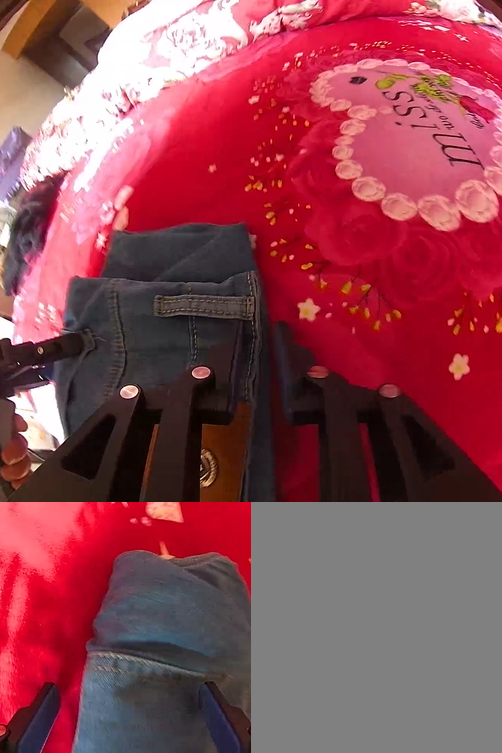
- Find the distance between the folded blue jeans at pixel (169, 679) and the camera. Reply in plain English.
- Roughly 4.3 inches.
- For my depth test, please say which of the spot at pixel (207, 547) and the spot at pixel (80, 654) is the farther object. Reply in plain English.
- That would be the spot at pixel (207, 547).
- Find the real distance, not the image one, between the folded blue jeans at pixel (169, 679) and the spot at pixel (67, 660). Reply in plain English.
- Looks like 2.3 inches.
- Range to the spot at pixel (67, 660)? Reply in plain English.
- It's about 5.0 inches away.
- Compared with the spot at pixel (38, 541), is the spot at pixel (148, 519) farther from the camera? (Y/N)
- Y
